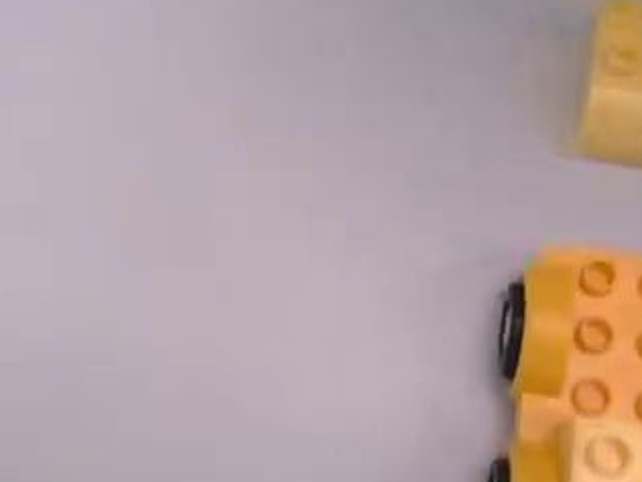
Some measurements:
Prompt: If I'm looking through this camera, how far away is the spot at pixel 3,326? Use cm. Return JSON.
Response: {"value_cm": 25.1}

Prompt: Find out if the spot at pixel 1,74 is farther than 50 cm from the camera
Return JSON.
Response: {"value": false}

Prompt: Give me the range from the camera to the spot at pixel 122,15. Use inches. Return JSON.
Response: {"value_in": 11.2}

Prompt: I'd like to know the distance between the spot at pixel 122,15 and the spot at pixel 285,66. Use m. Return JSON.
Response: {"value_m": 0.065}

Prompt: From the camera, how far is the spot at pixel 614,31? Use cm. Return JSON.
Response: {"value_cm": 24.4}

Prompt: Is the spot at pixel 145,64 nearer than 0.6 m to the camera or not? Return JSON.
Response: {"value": true}

